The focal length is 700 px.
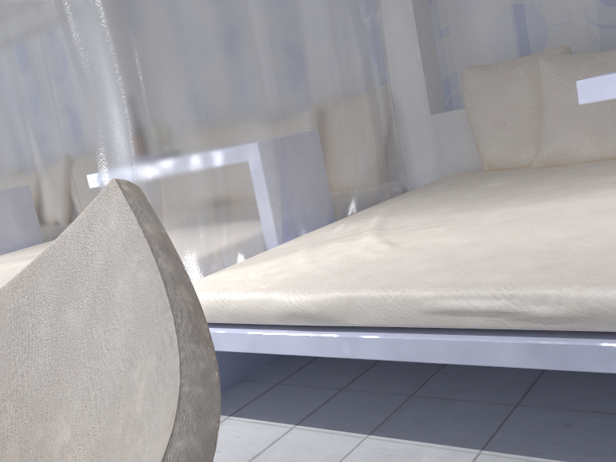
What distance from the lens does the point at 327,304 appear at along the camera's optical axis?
5.22 ft

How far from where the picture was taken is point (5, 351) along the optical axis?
106 cm

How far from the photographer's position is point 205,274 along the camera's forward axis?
2.20 meters

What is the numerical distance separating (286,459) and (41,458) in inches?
33.0

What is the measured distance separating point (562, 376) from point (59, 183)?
3.42m

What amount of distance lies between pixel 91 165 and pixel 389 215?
2742 mm

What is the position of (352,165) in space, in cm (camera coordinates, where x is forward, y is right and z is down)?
(310, 20, -29)

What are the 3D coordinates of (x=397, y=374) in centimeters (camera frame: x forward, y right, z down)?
(209, 27, 43)

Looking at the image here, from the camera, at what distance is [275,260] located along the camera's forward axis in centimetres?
209

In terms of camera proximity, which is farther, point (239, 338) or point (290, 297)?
point (239, 338)

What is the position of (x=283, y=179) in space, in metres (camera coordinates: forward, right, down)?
(2.60, -0.09, -0.19)

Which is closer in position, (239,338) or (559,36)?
(239,338)

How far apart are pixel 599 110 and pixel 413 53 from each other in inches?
38.9

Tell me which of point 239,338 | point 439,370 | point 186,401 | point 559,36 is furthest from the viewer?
point 559,36

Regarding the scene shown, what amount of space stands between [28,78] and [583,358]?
3.91 m

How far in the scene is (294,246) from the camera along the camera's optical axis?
2.25m

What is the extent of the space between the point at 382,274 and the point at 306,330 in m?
0.23

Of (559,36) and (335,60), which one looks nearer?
(335,60)

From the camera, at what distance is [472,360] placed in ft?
4.62

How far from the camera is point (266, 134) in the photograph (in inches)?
99.0

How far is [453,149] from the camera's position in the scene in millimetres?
3491

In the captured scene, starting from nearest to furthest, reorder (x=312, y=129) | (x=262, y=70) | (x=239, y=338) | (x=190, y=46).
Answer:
(x=239, y=338) → (x=190, y=46) → (x=262, y=70) → (x=312, y=129)

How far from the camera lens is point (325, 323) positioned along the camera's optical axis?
162 cm
